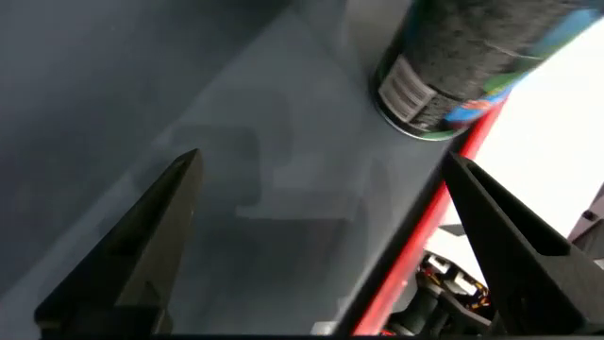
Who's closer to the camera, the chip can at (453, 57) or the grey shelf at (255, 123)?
The chip can is closer.
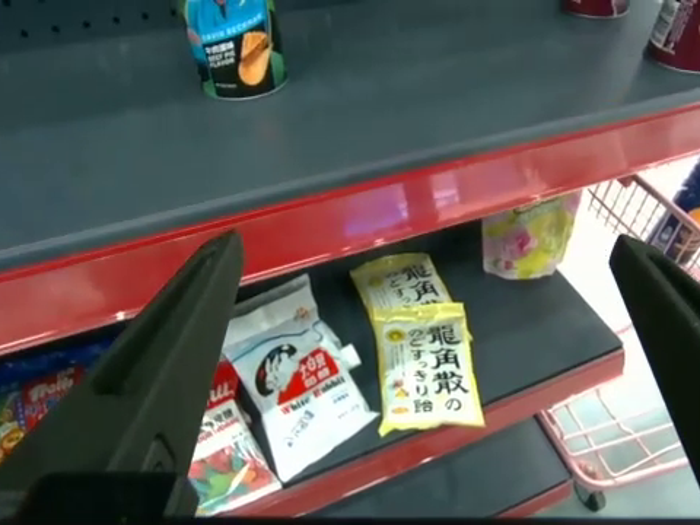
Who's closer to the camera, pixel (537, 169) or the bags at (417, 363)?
Pixel (537, 169) is closer.
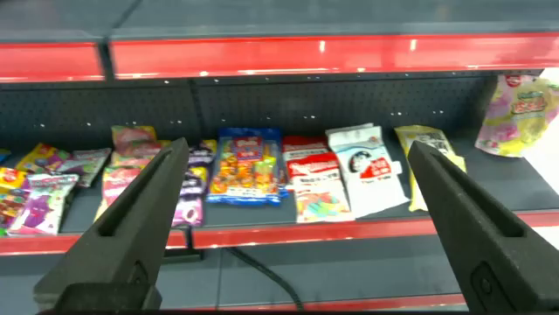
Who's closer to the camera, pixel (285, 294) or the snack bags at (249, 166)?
The snack bags at (249, 166) is closer.
